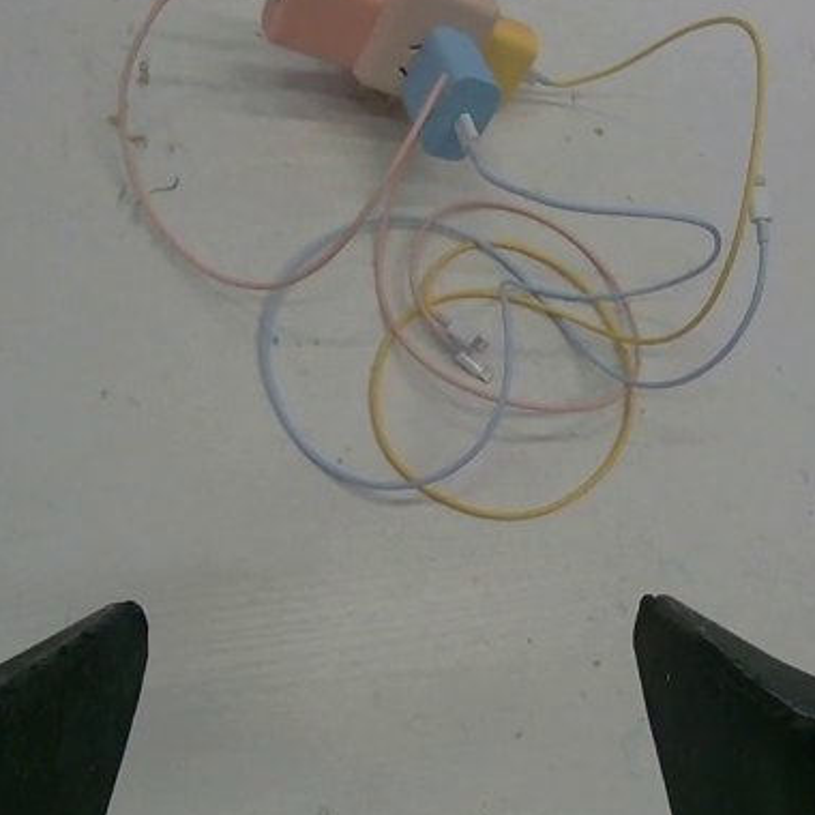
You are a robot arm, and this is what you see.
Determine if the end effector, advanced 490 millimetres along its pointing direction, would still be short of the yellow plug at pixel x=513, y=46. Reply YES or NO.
NO
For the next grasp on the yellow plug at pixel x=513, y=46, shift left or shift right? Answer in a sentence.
Aligning the TCP with the yellow plug at pixel x=513, y=46 requires a shift to the right.
